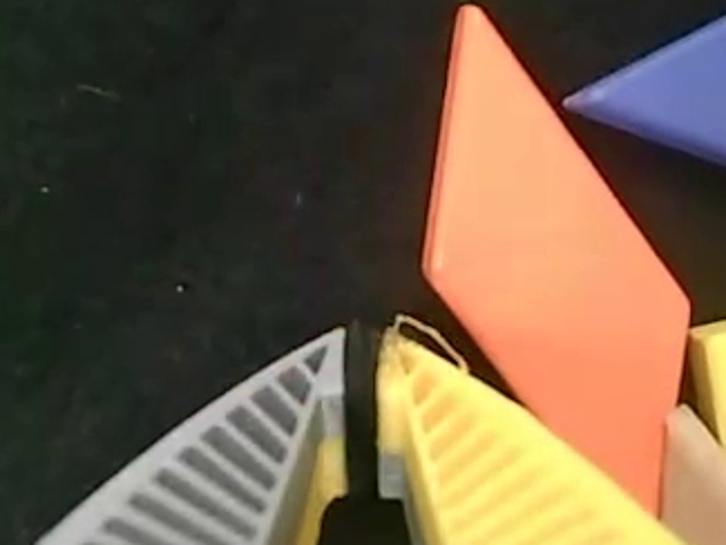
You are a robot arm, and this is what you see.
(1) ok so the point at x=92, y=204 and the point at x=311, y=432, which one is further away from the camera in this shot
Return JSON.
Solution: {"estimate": "point at x=92, y=204"}
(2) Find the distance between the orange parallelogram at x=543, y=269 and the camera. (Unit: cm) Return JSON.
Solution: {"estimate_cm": 13.1}
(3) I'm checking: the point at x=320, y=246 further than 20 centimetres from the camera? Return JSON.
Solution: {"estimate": false}
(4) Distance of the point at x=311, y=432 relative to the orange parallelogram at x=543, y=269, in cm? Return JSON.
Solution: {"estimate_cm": 3.9}
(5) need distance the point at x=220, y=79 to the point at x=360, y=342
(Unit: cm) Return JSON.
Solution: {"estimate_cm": 4.0}
